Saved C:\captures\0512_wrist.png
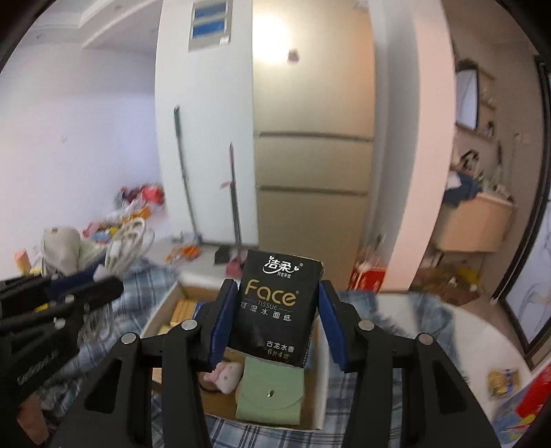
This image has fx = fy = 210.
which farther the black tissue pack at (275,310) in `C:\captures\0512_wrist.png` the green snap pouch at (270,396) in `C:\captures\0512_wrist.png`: the green snap pouch
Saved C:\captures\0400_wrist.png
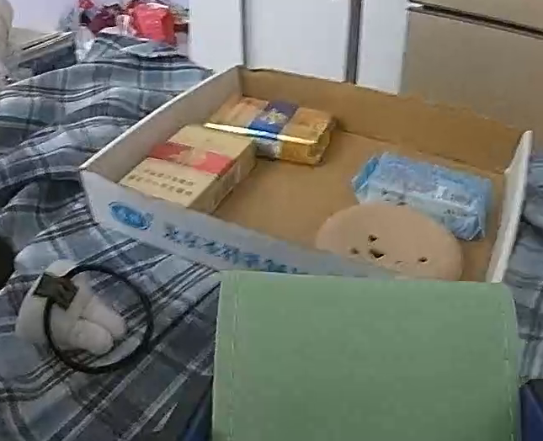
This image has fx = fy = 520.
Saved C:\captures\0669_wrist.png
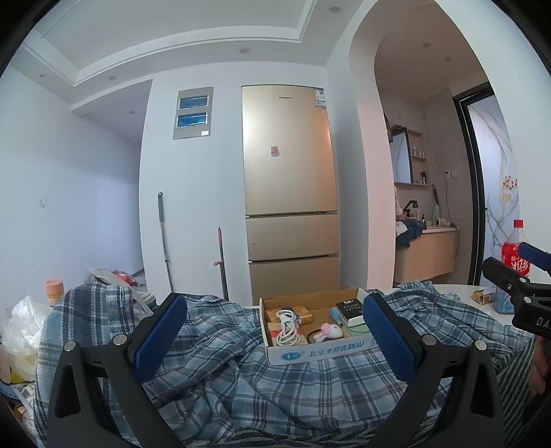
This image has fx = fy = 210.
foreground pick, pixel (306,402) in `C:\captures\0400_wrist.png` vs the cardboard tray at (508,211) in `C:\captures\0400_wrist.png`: pixel (306,402) in `C:\captures\0400_wrist.png`
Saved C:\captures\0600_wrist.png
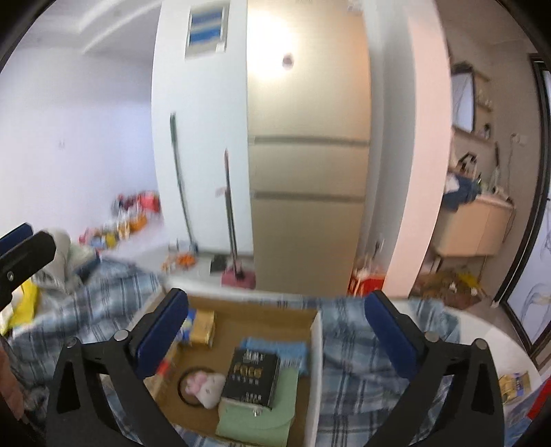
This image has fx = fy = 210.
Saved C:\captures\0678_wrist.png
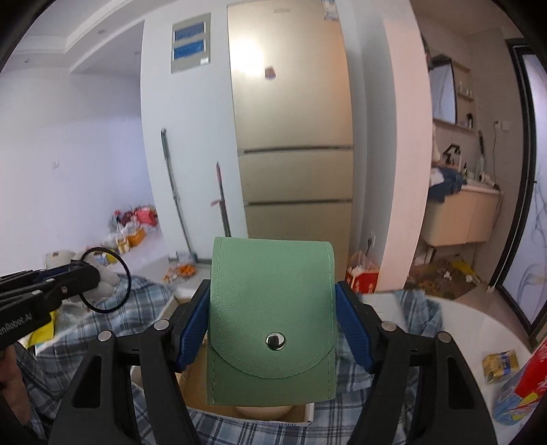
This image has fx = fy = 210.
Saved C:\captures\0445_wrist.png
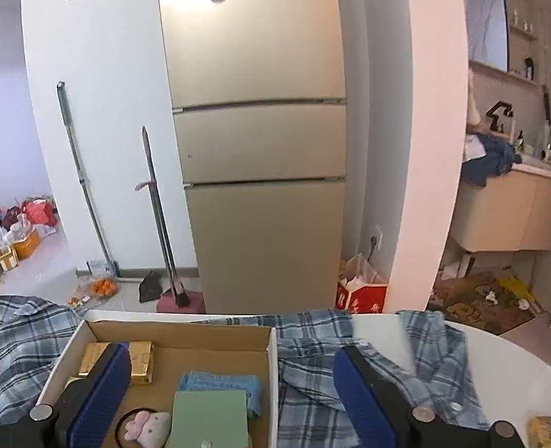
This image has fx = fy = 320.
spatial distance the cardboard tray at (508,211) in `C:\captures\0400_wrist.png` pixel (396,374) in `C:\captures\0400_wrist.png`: 200 mm
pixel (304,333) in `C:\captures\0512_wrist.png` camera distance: 100 mm
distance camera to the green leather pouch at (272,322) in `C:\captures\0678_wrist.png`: 99 mm
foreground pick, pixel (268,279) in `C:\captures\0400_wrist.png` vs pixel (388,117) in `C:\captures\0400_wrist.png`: pixel (268,279) in `C:\captures\0400_wrist.png`
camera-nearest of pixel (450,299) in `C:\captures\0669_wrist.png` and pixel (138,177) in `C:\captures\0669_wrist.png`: pixel (450,299) in `C:\captures\0669_wrist.png`
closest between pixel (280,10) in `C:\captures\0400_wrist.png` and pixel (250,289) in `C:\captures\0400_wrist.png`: pixel (250,289) in `C:\captures\0400_wrist.png`
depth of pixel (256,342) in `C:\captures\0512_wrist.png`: 99 mm
